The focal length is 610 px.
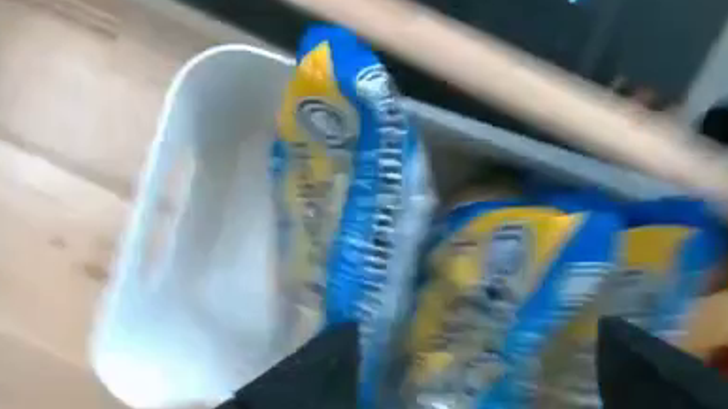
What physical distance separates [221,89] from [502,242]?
0.12 metres

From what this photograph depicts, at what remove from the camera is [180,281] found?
0.918ft

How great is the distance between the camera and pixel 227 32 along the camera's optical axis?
29.6 cm

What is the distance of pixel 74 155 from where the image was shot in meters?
0.31

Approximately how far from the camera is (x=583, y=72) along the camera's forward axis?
28.1cm

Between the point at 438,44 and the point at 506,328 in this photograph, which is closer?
the point at 506,328

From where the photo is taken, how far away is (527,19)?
28.4 centimetres

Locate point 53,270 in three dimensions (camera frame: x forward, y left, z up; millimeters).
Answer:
(311, 149, -33)

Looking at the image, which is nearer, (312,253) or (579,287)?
(579,287)

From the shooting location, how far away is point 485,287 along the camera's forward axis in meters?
0.19

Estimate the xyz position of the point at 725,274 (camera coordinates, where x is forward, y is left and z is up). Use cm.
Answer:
(24.9, -15.7, -3.0)

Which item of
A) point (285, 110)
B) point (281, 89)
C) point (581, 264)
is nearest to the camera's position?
point (581, 264)

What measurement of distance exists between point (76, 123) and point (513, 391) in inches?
9.30

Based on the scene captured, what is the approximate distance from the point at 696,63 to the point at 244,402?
0.929 feet

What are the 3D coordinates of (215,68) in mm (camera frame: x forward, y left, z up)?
(220, 50, 46)

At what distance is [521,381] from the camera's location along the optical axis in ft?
0.64

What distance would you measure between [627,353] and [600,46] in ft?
0.75

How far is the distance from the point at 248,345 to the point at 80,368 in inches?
3.68

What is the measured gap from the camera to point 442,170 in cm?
27.0

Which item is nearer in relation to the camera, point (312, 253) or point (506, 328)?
point (506, 328)

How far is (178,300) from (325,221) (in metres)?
0.10

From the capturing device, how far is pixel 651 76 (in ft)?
0.92

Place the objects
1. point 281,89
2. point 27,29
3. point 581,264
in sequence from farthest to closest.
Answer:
1. point 27,29
2. point 281,89
3. point 581,264
